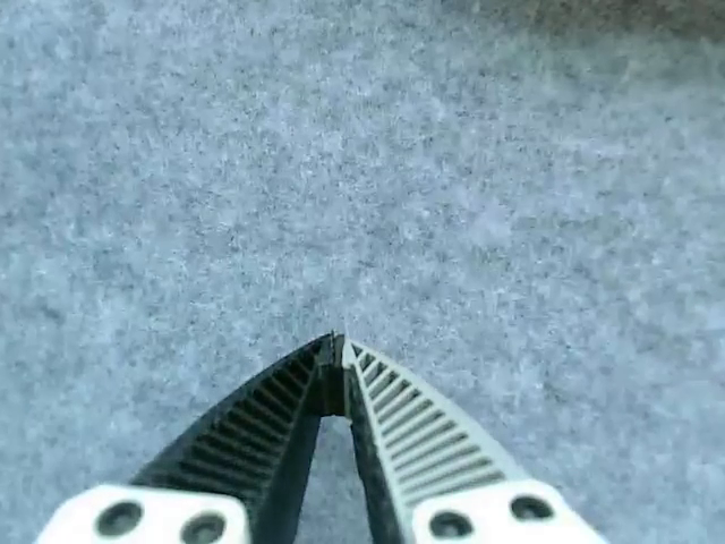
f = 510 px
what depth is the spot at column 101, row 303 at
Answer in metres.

0.137 metres

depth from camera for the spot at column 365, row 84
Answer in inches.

5.4 inches

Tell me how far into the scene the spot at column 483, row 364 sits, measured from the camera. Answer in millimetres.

131 millimetres

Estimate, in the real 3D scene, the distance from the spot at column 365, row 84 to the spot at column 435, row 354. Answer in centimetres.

7.4 centimetres

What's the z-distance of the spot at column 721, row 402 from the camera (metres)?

0.126 metres

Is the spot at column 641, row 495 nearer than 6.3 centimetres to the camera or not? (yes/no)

No

